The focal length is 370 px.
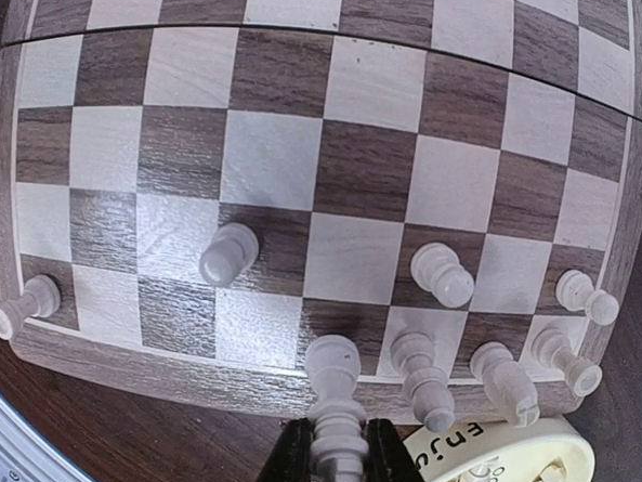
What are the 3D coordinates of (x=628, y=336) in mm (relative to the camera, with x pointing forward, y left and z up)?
(161, -184, -58)

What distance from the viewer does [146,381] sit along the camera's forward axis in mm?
133

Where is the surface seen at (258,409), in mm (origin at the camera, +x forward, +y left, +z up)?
(136, 26, -68)

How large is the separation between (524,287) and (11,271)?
21.4 cm

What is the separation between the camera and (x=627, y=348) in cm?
16.3

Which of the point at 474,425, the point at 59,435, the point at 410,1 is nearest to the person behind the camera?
the point at 410,1

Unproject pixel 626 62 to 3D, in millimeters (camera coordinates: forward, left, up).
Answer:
(103, -127, 75)

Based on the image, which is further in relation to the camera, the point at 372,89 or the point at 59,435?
the point at 59,435

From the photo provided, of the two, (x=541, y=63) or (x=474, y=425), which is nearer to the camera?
(x=541, y=63)

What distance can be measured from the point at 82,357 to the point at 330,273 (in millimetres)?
114

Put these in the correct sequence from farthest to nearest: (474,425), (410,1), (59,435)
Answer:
(59,435), (474,425), (410,1)

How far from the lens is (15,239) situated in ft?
0.39

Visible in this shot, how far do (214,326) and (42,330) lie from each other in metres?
0.09

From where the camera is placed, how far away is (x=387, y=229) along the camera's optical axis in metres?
0.12

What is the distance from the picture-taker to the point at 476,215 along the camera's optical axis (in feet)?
0.39

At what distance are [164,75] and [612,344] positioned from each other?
0.26 metres

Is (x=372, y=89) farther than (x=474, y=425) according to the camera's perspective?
No

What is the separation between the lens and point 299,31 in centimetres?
10.4

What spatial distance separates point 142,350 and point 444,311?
0.384ft

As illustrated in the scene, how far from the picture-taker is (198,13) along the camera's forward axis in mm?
101

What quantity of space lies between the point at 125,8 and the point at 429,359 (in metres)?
0.16

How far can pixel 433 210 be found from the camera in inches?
4.64

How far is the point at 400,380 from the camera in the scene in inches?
5.26
